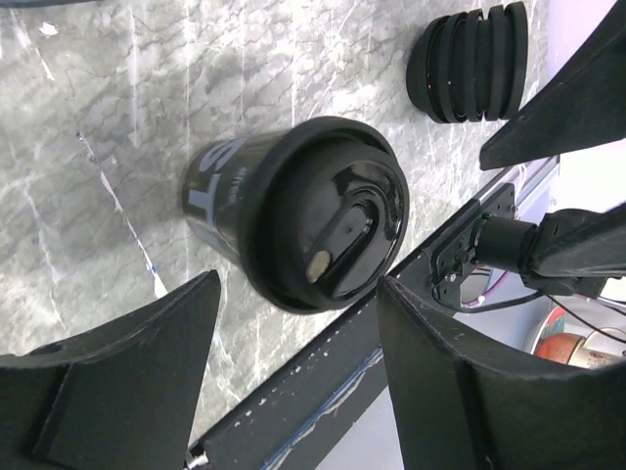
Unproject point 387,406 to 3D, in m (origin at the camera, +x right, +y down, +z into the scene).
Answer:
(0.086, 0.192, 0.432)

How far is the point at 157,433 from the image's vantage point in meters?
0.094

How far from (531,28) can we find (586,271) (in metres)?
0.476

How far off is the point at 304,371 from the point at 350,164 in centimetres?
22.9

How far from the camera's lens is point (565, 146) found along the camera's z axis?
0.186 m

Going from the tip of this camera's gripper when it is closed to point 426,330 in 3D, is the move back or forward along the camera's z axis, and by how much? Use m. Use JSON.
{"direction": "back", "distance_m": 0.059}

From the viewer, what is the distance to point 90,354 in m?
0.071

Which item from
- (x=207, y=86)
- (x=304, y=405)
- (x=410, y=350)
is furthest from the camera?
(x=304, y=405)

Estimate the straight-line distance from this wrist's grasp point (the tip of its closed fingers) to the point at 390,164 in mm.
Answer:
63

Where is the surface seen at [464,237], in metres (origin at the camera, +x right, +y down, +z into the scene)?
(0.181, 0.000, 0.454)

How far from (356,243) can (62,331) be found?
0.519 ft

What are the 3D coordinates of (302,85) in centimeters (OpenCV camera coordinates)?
(-0.6, -10.5, 26.5)

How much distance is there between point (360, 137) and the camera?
16.3 centimetres

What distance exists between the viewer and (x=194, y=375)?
120 mm

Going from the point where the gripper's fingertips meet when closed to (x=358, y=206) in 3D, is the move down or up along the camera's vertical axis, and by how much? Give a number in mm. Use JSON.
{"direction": "up", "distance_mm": 31}

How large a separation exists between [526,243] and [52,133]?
443 millimetres

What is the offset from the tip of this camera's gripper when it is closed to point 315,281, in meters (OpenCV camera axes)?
(0.007, 0.000, 0.005)

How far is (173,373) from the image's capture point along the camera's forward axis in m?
0.103

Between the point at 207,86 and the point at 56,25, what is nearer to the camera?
the point at 56,25

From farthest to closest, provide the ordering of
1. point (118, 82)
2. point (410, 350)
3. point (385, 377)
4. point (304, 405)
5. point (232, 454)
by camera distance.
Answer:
point (385, 377) > point (304, 405) > point (232, 454) > point (118, 82) > point (410, 350)

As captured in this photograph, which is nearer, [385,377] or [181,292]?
[181,292]

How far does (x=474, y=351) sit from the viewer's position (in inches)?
3.05

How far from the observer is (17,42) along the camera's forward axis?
16.1cm

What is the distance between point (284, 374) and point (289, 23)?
0.259 metres

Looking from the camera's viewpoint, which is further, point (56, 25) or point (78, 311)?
point (78, 311)

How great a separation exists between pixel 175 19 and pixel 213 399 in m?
0.241

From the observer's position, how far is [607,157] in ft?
1.952
